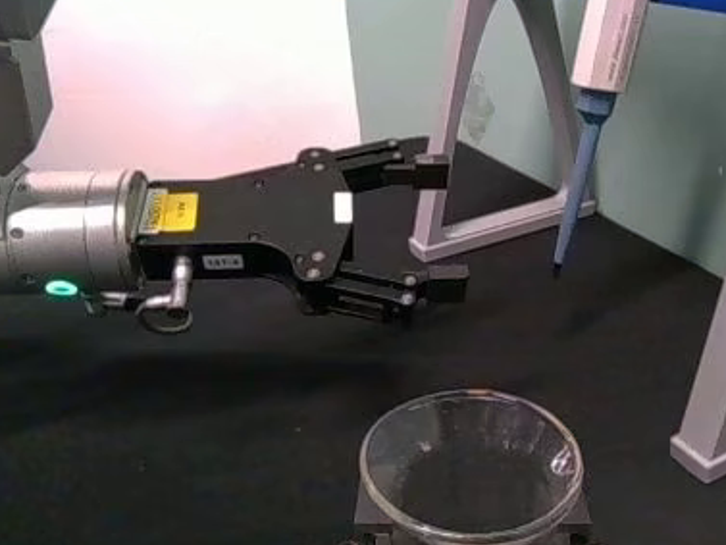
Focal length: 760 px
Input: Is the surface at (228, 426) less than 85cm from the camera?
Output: Yes.
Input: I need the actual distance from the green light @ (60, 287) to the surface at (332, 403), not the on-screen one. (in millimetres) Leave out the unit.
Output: 158
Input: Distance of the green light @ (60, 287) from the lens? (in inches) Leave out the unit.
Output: 13.8
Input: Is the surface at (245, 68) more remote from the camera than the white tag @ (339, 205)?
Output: Yes.
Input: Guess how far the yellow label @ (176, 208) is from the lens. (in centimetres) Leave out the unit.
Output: 35.5
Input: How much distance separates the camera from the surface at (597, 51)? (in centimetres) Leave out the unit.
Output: 36.4
